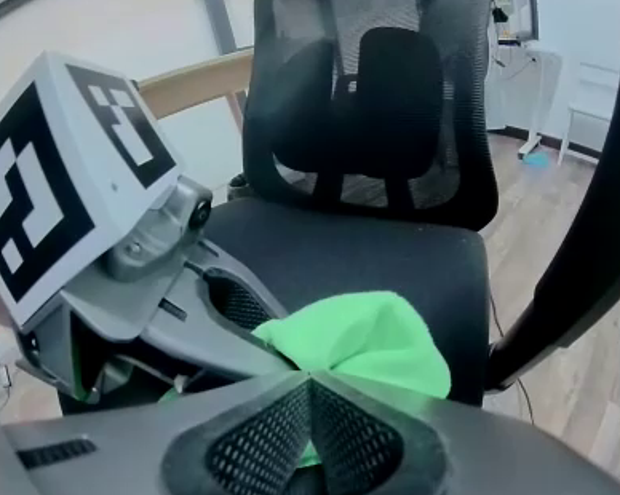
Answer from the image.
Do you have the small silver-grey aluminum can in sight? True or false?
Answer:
false
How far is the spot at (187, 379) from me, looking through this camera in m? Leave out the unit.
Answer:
0.087
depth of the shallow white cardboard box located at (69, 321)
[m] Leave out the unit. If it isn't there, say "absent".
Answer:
absent
